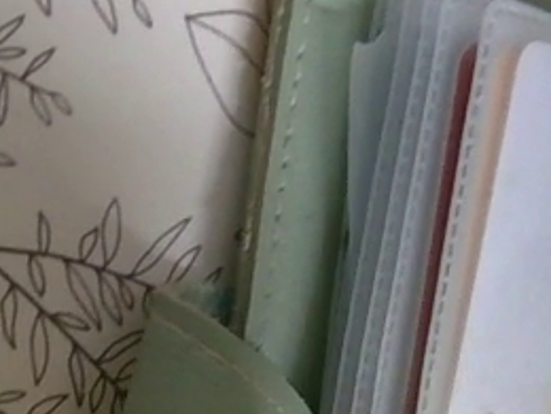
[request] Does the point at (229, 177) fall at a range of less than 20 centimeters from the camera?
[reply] yep
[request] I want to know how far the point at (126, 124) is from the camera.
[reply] That's 9 centimeters.
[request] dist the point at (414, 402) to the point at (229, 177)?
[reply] It's about 3 centimeters.
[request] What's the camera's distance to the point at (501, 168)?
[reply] About 9 centimeters.
